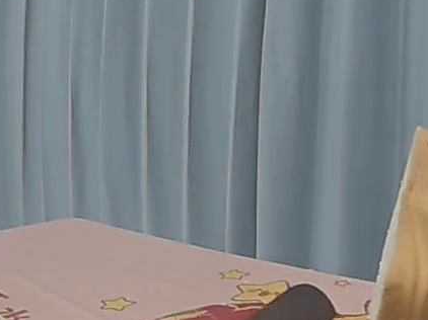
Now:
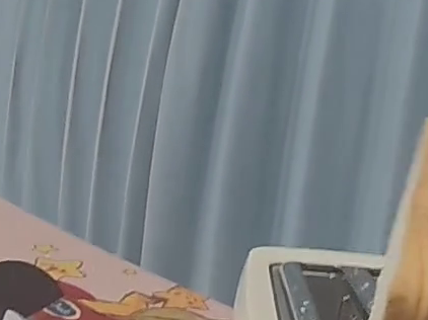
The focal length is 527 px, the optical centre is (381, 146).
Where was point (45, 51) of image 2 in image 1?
[105, 83]
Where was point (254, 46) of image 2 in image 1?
[354, 45]
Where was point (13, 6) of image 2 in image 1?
[59, 43]
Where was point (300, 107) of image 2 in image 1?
[417, 100]
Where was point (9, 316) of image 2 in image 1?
out of view
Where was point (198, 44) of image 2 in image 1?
[291, 50]
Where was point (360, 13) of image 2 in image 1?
out of view
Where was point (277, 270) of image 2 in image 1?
out of view
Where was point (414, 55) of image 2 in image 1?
out of view
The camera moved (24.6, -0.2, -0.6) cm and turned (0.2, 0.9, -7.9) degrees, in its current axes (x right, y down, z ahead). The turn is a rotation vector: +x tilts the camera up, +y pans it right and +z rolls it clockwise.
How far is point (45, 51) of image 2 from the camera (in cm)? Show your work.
Same point in image 1: (105, 83)
Lens distortion: too large to triangulate
Depth by eye ~ 155.8 cm
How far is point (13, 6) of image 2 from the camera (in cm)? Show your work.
Same point in image 1: (59, 43)
Lens distortion: too large to triangulate
Depth by eye ~ 166.6 cm
